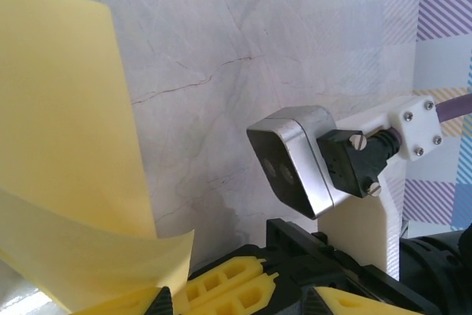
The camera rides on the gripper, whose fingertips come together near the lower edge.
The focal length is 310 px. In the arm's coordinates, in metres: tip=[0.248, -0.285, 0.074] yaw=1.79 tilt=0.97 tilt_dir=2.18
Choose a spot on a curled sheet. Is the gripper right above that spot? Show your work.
Curled sheet: at (70, 220)
Spot straight below the gripper: (142, 268)
Gap right in the image ~ -0.022 m
Gap up in the image ~ 0.021 m
Image right, in the arm's axes = (cos(yaw), sin(yaw)) = (cos(1.79), sin(1.79)) = (-0.217, 0.976)
Image up, in the arm's axes = (-sin(yaw), cos(yaw)) = (-0.976, -0.217)
Move = gap right * image right + gap up * image up = -0.022 * (-0.217, 0.976) + 0.021 * (-0.976, -0.217) = (-0.016, -0.026) m
New position = tip + move = (0.248, -0.285) + (-0.016, -0.026) = (0.232, -0.311) m
Length of the move = sqrt((-0.016)**2 + (-0.026)**2) = 0.031 m
Lined up (within 0.02 m)? 0.031 >= 0.02, so no
